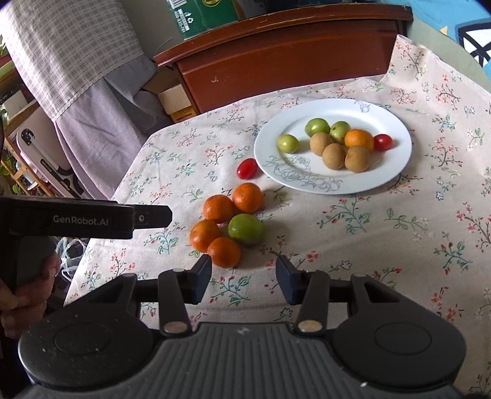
The actual distance between the orange fruit at 224,251 and the green fruit at 246,229 is close to 0.028 m.
Edge to edge, the orange fruit at 224,251 spans 0.029 m.
As for the red cherry tomato at 248,168 and the green fruit at 246,229, the farther away is the red cherry tomato.
Of the pair the floral cloth and the white plate, the one farther out is the white plate.
The width across the green fruit at 246,229 works out to 0.034 m.
A string stretched from the floral cloth at 418,233 to the white plate at 302,171 would measure 0.144 m.
